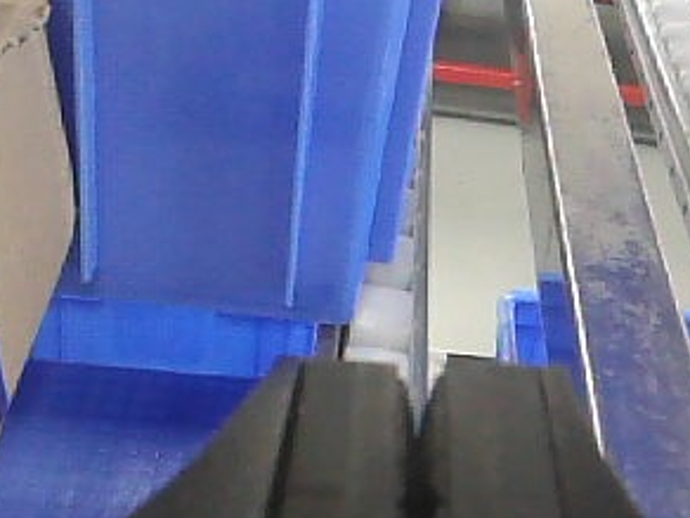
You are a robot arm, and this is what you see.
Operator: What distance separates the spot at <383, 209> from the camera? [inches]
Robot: 15.1 in.
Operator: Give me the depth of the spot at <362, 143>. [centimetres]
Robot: It's about 34.9 cm away.
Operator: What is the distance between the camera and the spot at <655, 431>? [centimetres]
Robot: I'd estimate 37.6 cm.
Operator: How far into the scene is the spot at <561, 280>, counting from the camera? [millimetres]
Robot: Its depth is about 436 mm.
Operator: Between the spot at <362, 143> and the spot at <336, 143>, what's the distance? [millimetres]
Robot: It's about 8 mm.
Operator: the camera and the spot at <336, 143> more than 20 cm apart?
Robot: Yep
